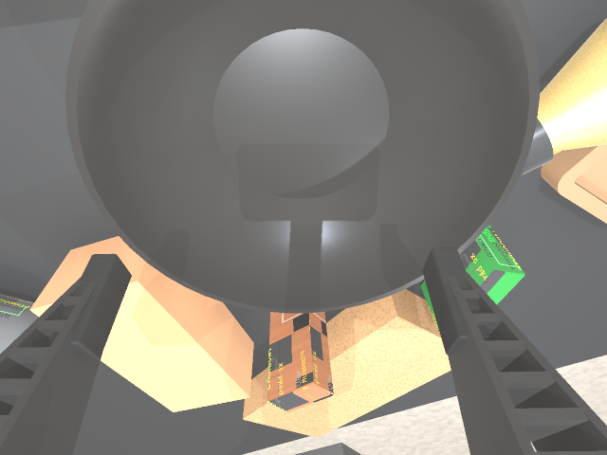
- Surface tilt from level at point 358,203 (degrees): 32 degrees
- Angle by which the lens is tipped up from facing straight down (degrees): 40 degrees
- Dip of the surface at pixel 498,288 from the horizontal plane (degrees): 0 degrees
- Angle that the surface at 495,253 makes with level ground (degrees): 90 degrees
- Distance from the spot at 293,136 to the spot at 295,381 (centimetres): 13.3 cm
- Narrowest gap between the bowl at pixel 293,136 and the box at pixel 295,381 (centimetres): 1.7 cm
